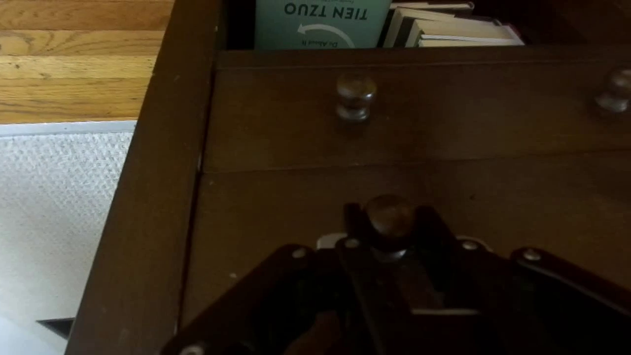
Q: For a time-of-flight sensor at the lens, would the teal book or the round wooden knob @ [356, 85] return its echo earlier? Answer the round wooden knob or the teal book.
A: The round wooden knob.
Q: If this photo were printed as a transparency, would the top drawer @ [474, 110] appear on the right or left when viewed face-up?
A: Right.
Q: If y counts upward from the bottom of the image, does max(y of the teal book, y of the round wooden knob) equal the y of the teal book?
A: Yes.
